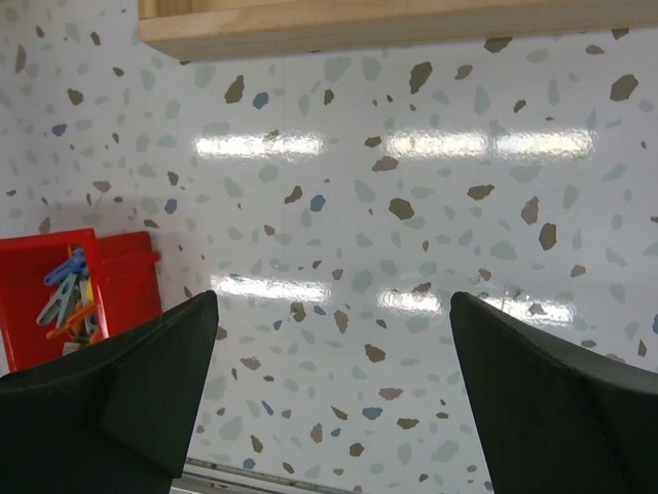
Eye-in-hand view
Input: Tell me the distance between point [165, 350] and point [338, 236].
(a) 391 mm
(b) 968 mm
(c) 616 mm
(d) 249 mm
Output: (d) 249 mm
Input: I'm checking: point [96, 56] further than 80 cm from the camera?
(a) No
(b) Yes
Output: (a) No
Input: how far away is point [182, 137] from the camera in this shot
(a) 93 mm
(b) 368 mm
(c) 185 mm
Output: (b) 368 mm
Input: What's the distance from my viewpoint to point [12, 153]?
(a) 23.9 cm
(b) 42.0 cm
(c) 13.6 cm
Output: (b) 42.0 cm
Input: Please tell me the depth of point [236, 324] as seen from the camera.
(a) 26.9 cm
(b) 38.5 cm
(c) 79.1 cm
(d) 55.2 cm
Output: (b) 38.5 cm
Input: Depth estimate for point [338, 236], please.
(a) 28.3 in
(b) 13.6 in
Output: (b) 13.6 in
